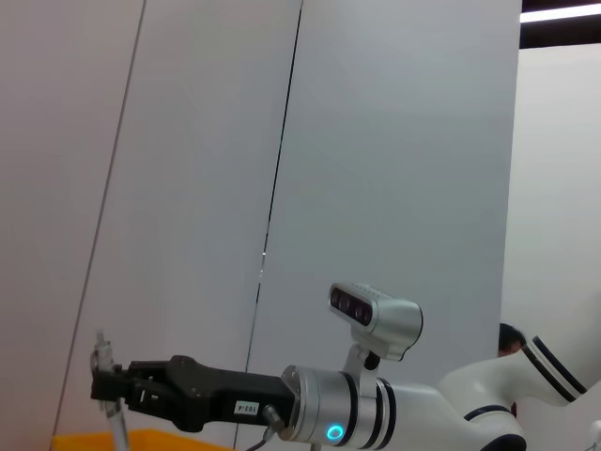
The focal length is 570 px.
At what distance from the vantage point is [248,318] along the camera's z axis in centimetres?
96.6

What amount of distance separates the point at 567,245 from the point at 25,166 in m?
2.00

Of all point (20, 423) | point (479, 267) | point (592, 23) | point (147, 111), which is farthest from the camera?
point (592, 23)

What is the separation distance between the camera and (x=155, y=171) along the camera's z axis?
2.412 ft

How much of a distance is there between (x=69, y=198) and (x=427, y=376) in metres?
0.57

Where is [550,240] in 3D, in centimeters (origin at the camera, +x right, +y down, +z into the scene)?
(94.5, 4.5, 212.9)

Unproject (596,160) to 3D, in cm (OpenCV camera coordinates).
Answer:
(112.7, -25.2, 215.4)

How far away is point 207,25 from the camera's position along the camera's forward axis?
2.701ft

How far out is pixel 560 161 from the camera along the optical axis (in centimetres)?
217.8

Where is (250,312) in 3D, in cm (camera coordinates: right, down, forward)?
(-7.5, 14.4, 97.2)

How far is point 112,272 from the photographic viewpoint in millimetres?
672

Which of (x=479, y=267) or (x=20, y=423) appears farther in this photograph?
(x=479, y=267)

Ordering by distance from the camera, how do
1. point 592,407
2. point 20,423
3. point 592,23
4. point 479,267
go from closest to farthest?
point 20,423, point 479,267, point 592,407, point 592,23

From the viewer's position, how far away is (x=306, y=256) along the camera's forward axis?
977 millimetres

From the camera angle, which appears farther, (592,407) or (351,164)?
(592,407)

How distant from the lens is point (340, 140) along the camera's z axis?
1010 millimetres

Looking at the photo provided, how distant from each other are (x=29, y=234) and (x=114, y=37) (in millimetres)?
249

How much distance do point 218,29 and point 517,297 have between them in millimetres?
1661

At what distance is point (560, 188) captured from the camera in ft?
7.09

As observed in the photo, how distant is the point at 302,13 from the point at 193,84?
39.6cm

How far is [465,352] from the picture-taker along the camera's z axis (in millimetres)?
861

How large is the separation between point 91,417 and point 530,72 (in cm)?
228.7
